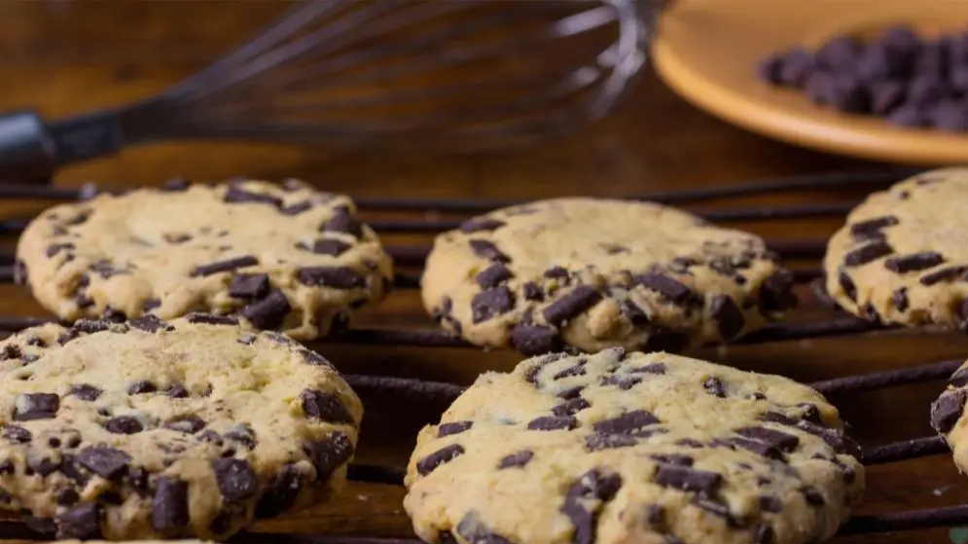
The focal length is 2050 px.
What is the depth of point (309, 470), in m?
0.342
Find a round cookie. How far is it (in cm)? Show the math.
Pixel: (629, 464)
Edge pixels: (409, 468), (857, 461)
Size in pixels = √((857 - 409)² + (468 - 461)²) = 448 px
Actual size ≈ 7.4 cm
Distance from the camera = focal length · actual size / size in pixels = 2050 · 7.4 / 448 = 33.9 cm
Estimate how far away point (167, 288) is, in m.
0.391
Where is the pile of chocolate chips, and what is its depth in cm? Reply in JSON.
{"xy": [945, 80], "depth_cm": 53.5}
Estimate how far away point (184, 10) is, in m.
0.686
